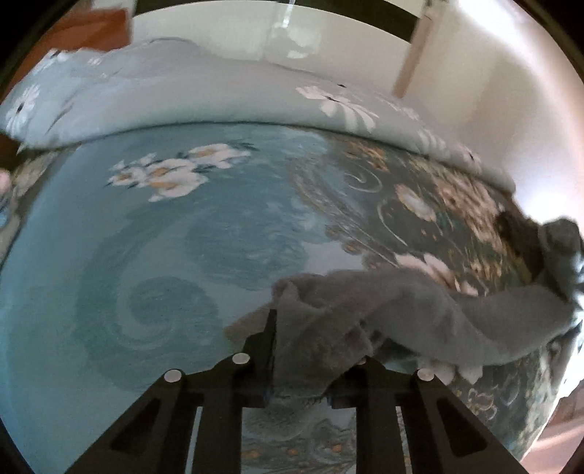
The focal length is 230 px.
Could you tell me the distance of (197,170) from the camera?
0.886 feet

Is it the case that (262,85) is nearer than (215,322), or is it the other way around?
(215,322)

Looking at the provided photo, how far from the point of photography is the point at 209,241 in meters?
0.203

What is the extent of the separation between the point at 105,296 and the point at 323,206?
254 mm

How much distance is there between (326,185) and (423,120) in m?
0.690

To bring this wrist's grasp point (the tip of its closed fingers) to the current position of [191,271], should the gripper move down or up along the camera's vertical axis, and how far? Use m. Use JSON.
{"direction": "up", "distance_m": 0.022}

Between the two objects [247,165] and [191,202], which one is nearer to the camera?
[191,202]

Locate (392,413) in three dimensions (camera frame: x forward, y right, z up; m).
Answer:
(0.048, 0.028, -0.045)

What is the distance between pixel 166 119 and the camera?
0.336 meters

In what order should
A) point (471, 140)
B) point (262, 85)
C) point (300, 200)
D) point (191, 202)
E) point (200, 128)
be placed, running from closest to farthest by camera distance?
point (191, 202), point (300, 200), point (200, 128), point (262, 85), point (471, 140)

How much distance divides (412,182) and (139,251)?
433 mm

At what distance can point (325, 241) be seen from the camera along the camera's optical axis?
228 millimetres

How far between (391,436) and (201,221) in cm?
23.1

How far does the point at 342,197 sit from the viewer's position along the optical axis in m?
0.283

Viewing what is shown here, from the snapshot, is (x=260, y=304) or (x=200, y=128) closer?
(x=260, y=304)

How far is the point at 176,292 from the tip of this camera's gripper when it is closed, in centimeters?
10.4

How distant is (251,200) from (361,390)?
8.91 inches

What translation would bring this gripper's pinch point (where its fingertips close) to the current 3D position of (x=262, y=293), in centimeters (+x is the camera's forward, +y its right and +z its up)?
(5.0, -2.7, 0.5)

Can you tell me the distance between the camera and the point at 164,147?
30.1 cm

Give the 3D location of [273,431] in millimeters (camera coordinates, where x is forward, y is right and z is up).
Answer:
(112, -14, -112)

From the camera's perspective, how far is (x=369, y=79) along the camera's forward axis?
49.31 inches

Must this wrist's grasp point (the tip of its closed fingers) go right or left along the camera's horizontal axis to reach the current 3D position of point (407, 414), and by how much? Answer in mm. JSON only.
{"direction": "right", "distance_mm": 38}

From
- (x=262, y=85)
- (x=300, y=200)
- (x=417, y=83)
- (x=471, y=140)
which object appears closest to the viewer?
(x=300, y=200)

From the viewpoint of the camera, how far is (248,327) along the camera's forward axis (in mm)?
160

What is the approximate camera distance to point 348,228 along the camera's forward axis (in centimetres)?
24.8

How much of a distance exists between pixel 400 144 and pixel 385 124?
6.5 cm

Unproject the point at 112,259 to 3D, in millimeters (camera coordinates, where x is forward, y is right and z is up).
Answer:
(168, -182, -3)
